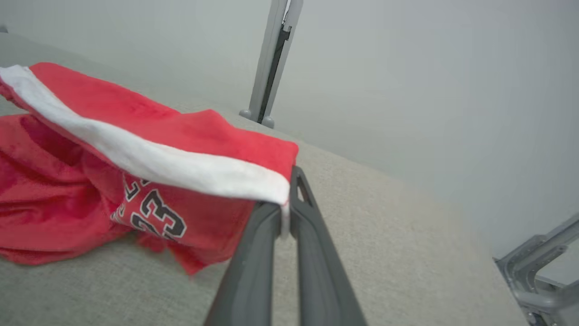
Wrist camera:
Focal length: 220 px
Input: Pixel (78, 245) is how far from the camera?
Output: It's roughly 14.4 centimeters from the lens.
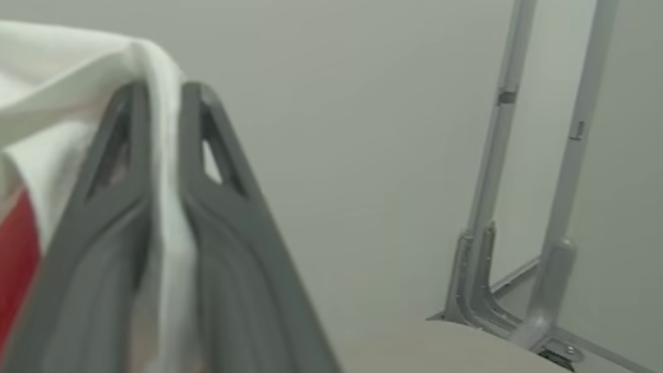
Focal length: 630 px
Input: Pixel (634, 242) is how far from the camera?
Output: It's roughly 130.4 centimeters from the lens.
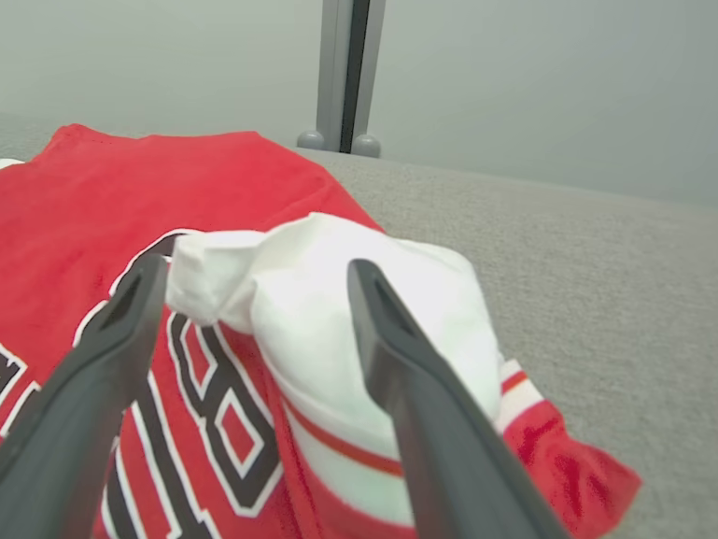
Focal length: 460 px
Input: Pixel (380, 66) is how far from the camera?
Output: It's roughly 58.1 centimeters from the lens.
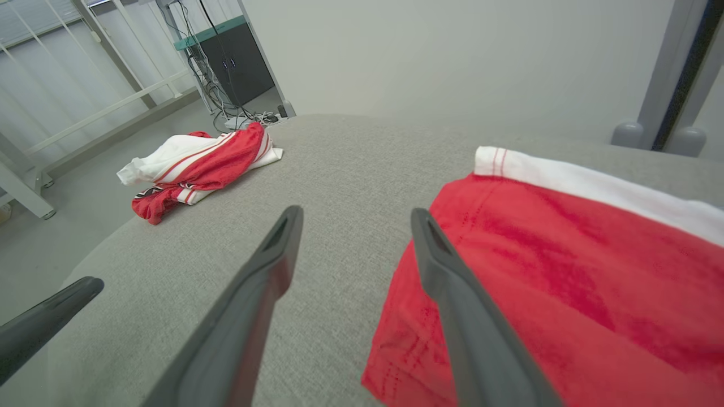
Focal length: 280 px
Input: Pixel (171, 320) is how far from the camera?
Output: It's roughly 22.2 centimeters from the lens.
